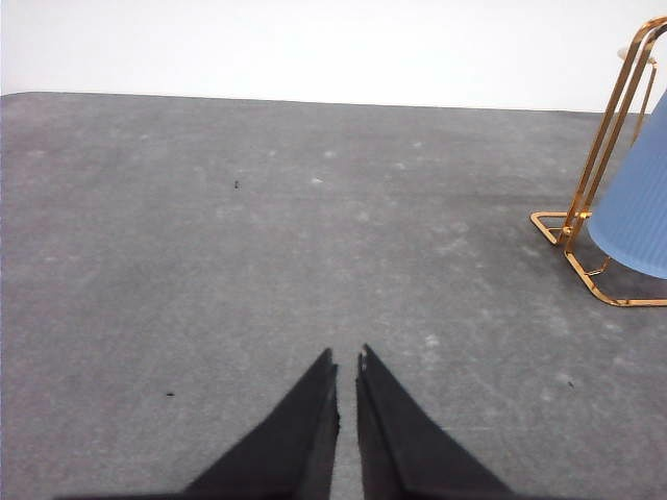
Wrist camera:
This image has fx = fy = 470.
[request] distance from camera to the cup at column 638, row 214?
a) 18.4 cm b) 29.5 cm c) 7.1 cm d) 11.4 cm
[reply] b
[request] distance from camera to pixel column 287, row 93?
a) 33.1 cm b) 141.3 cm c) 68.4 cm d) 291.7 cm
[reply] c
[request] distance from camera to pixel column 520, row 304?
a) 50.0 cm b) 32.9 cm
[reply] b
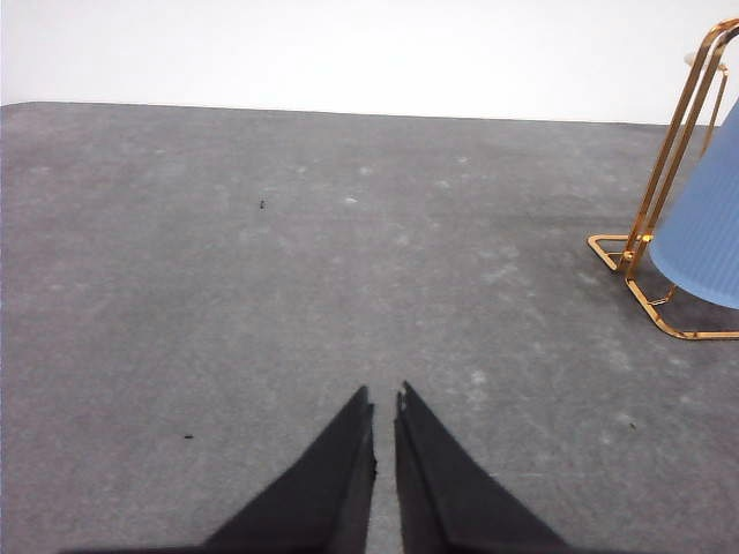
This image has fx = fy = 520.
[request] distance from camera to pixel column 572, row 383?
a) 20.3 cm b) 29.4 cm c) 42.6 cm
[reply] b
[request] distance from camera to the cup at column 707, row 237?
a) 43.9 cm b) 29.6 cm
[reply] b
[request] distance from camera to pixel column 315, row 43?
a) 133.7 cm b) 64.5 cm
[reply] b
